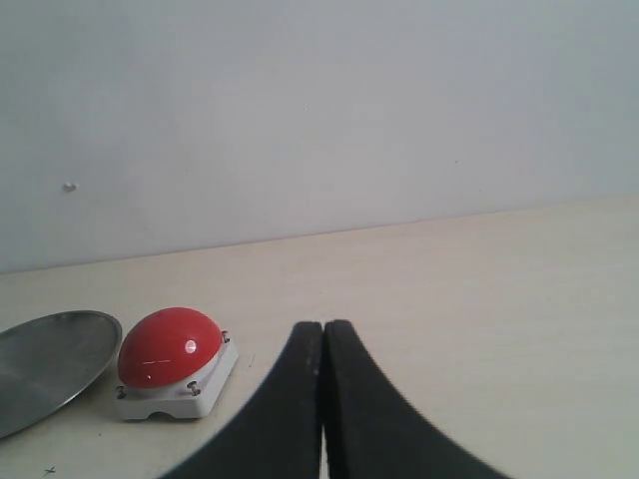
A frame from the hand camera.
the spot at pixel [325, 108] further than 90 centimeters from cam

no

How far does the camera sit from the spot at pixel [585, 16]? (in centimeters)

about 55.9 centimeters

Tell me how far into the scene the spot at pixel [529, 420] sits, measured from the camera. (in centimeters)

about 35.1 centimeters

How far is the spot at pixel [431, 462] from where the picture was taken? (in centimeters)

about 6.3 centimeters

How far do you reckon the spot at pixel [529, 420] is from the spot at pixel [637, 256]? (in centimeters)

about 27.2 centimeters

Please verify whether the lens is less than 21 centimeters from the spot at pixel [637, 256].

no

